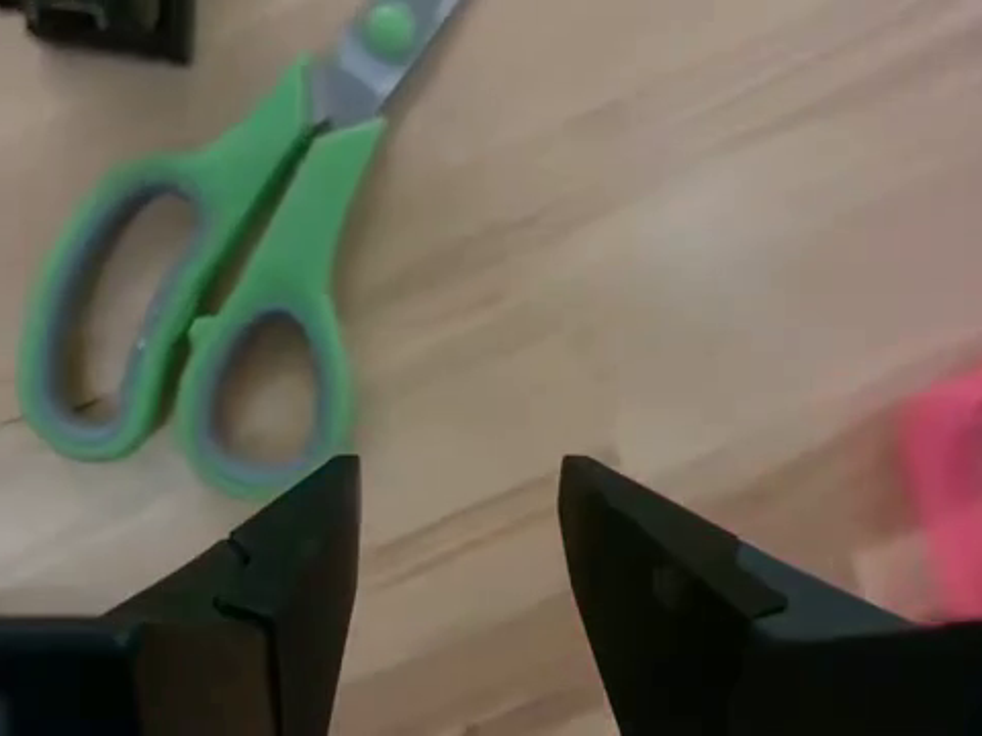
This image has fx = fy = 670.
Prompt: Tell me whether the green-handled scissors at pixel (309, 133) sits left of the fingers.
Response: yes

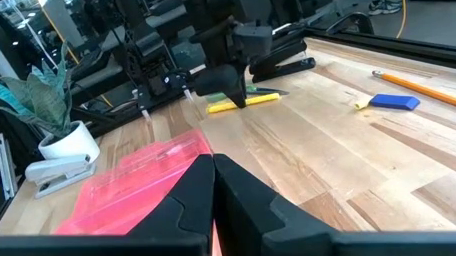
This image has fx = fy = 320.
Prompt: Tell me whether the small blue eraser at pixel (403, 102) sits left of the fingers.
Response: no

